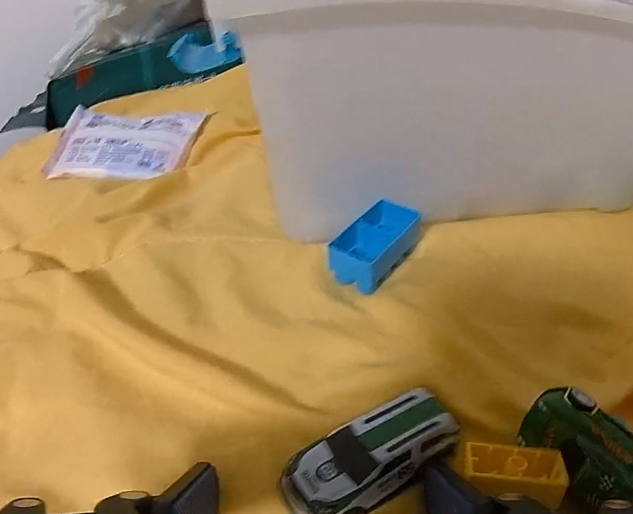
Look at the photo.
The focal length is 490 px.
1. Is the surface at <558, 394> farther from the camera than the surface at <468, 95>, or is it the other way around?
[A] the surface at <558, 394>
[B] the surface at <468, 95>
B
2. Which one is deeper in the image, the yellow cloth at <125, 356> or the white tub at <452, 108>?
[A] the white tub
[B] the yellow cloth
A
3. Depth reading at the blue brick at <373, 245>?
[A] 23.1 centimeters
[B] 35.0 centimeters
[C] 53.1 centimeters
A
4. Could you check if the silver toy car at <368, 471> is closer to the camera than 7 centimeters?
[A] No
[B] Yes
A
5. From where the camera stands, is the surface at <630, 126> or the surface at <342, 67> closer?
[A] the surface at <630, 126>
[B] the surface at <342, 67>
B
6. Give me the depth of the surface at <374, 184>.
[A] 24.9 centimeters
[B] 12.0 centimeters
A
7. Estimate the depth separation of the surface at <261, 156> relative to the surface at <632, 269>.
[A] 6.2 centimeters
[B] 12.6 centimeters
B
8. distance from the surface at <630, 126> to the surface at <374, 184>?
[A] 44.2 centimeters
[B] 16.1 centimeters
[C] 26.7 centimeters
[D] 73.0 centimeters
B
